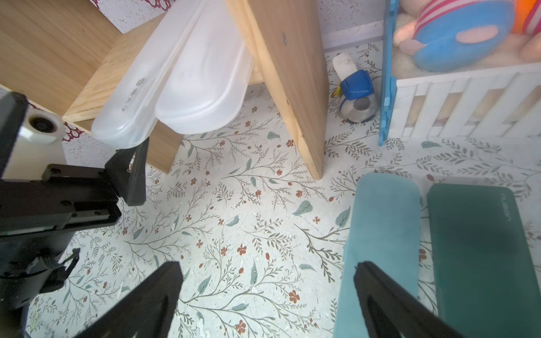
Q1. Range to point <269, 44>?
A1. 13.5 cm

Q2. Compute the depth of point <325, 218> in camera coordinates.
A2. 28.6 cm

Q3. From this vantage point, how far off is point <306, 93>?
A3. 22.8 cm

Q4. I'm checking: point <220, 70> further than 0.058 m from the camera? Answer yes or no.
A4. Yes

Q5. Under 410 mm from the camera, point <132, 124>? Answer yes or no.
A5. Yes

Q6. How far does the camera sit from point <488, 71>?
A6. 18.8 cm

